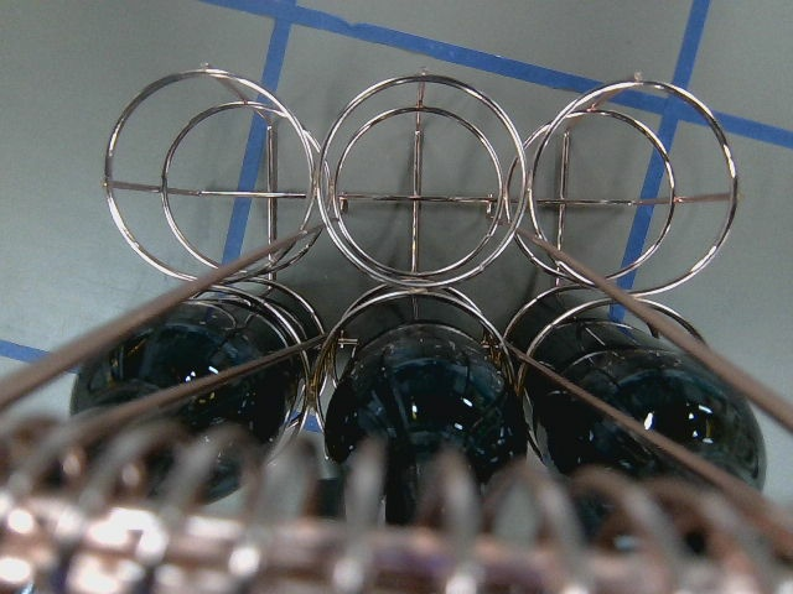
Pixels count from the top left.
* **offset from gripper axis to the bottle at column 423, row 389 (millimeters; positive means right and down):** (-5, -29)
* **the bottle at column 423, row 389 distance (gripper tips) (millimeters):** 35
